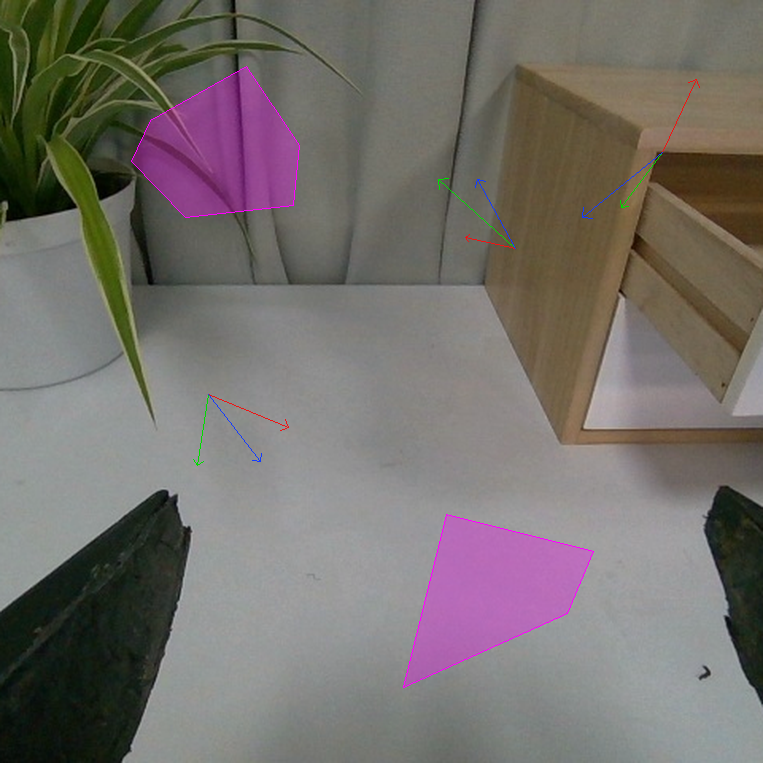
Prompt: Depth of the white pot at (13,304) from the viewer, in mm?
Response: 419 millimetres

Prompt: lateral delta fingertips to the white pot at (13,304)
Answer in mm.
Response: Left: 251 millimetres

